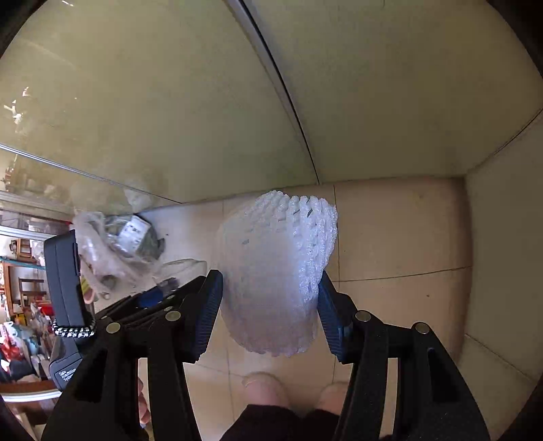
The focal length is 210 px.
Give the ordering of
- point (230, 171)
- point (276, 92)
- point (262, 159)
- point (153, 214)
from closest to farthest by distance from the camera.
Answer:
point (276, 92)
point (262, 159)
point (230, 171)
point (153, 214)

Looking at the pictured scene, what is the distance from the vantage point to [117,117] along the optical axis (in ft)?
0.445

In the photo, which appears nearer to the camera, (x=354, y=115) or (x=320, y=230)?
(x=320, y=230)

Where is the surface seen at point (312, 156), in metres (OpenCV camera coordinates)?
(0.060, -0.086, 0.250)

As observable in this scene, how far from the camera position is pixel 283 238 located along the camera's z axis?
11.6cm

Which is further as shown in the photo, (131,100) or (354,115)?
(354,115)

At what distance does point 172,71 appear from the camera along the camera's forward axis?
0.340 feet

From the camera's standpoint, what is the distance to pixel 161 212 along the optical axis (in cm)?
54.8

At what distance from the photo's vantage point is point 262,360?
0.418 meters

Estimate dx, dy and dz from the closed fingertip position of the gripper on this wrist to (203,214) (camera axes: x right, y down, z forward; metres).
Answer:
(-0.153, -0.060, 0.368)

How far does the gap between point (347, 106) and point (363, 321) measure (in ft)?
0.535

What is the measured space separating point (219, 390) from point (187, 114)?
0.642 meters

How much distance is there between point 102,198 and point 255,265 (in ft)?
1.350

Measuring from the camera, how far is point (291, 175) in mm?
310

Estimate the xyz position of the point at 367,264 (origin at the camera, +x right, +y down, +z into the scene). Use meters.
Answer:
(0.196, 0.076, 0.365)

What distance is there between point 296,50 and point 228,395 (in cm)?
68.9

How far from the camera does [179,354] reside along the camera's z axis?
0.191 feet

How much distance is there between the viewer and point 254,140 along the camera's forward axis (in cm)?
21.4

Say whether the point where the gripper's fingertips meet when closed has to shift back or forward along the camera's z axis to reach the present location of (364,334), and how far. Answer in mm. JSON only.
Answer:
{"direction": "back", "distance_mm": 65}

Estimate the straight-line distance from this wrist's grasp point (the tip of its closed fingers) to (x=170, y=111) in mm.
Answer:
158

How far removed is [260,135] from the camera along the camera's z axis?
0.203 metres

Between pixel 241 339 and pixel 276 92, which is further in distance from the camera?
pixel 276 92

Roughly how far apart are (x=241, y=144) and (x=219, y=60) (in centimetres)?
12.1

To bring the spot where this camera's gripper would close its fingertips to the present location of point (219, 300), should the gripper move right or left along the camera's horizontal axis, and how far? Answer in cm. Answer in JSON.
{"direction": "left", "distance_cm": 2.9}

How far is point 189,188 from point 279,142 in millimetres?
209

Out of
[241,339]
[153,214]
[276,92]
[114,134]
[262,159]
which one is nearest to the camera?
[241,339]

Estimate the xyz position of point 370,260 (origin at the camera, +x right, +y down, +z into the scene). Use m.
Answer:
(0.203, 0.069, 0.364)
